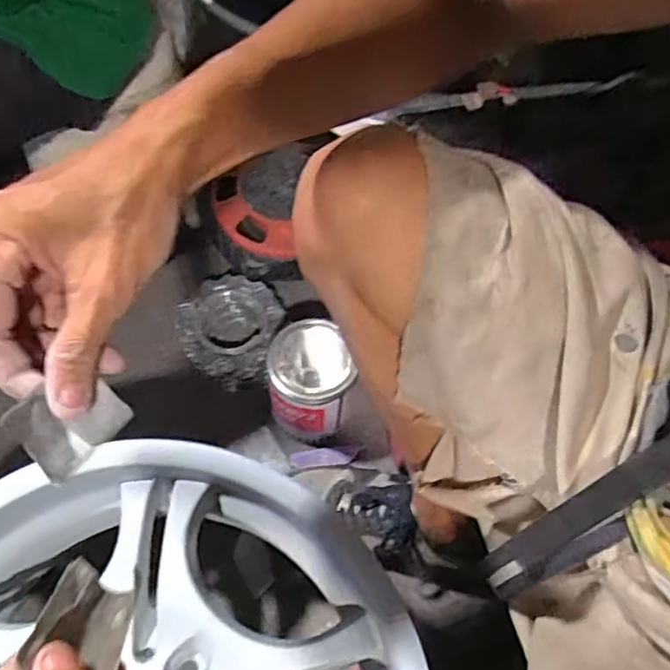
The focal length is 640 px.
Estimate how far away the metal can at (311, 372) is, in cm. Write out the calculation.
Endpoints: (311, 319), (311, 442)
Real span ≈ 14.4 cm
Span in the image = 442 − 319 = 123 px
Depth = focal length × real span ÷ span in the image = 640 × 14.4 ÷ 123 = 74.9 cm
